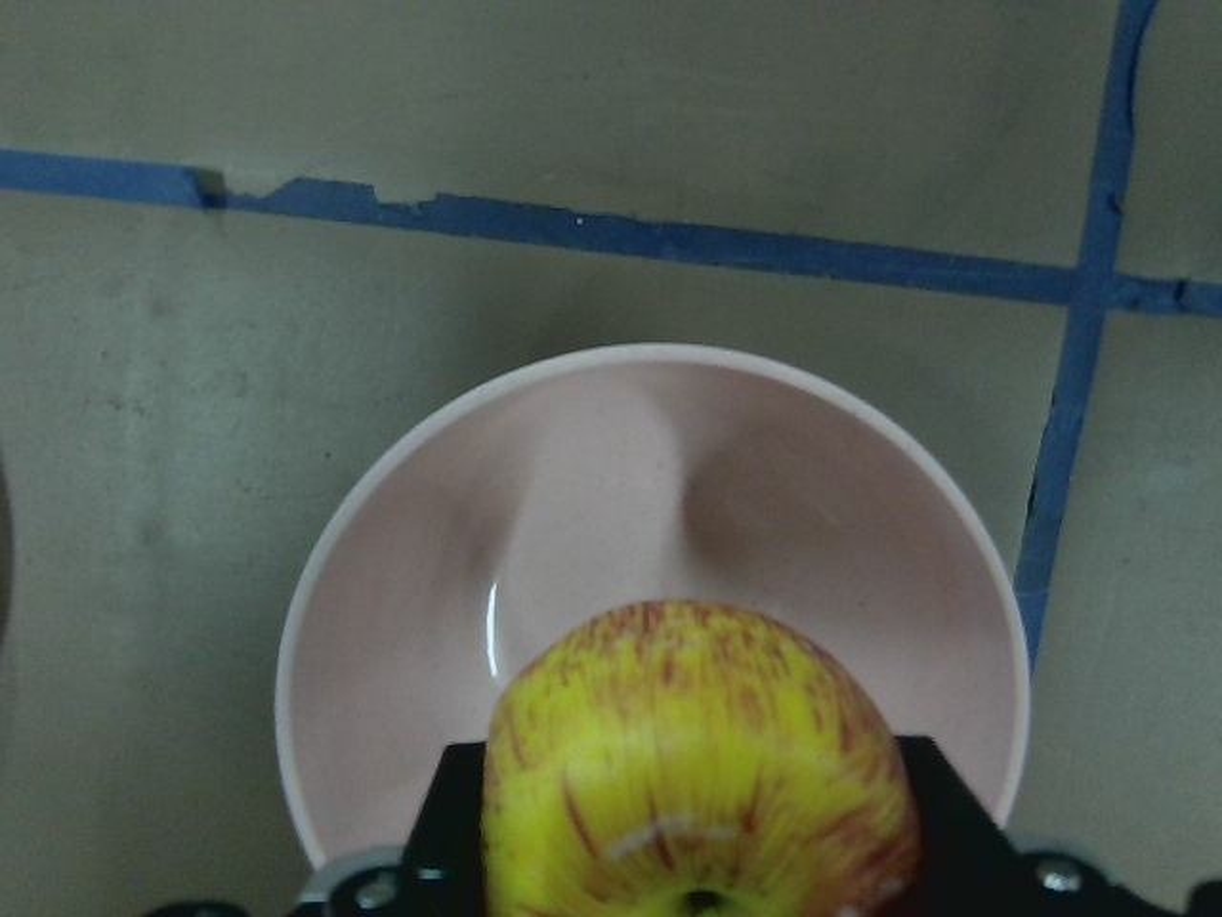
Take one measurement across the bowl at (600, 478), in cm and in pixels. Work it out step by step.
True size ≈ 15.3 cm
Edges: (286, 616), (1005, 572)
Size in pixels = √((1005 - 286)² + (616 - 572)²) = 720 px
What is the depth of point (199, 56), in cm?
22.0
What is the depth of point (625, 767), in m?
0.123
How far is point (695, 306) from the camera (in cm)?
23.1
